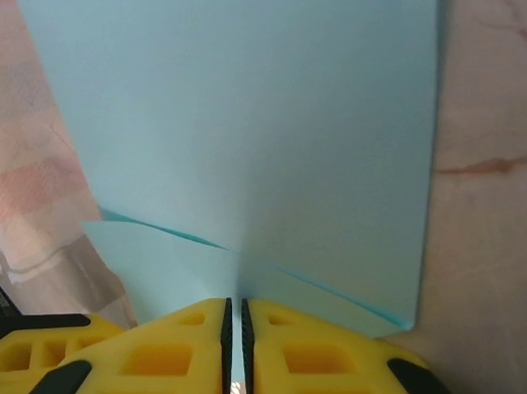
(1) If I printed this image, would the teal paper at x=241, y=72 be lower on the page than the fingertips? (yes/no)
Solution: No
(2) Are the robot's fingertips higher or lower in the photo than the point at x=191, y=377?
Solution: Higher
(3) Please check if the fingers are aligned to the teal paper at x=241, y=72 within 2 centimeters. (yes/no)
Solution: No
